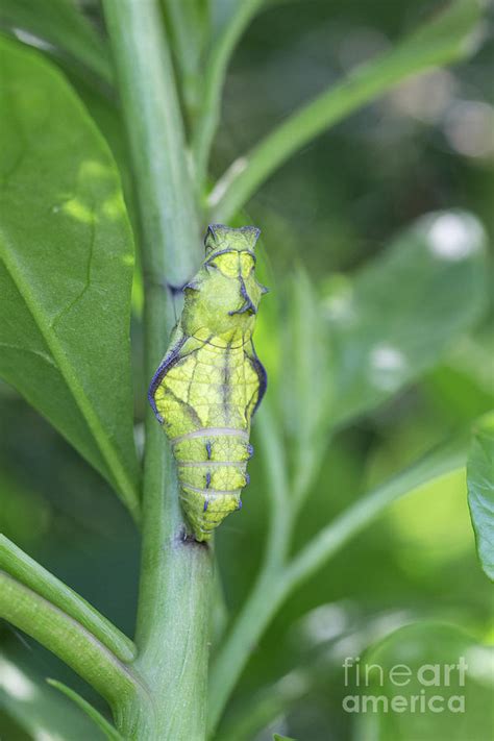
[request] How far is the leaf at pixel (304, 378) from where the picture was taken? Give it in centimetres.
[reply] about 15.3 cm
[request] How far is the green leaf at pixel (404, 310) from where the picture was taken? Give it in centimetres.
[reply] about 17.8 cm
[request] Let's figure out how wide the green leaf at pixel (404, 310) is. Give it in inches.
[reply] about 0.6 in
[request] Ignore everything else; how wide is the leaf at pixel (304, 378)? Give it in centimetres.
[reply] about 0.5 cm
